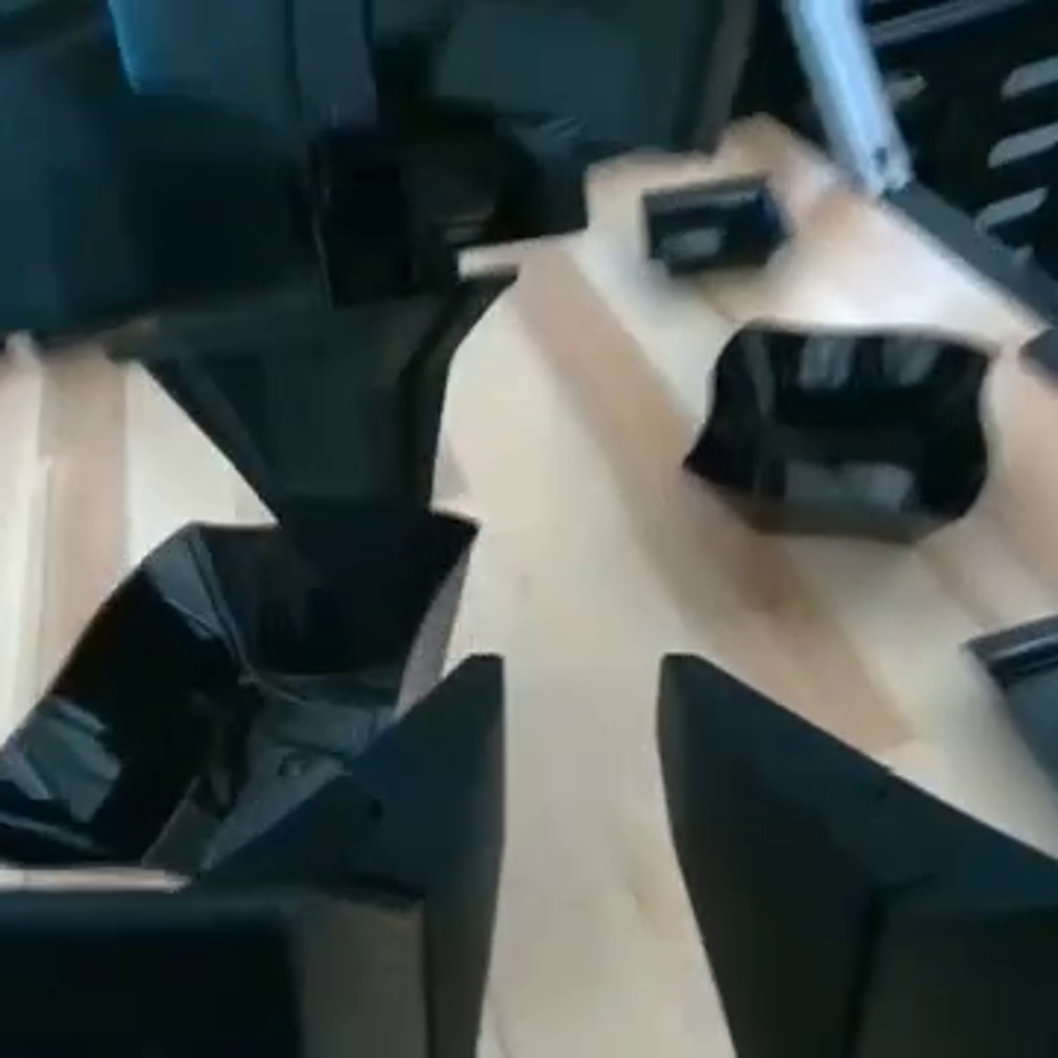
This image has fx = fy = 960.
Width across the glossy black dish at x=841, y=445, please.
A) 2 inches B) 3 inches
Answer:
B
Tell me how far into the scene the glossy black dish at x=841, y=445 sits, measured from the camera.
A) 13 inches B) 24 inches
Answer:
A
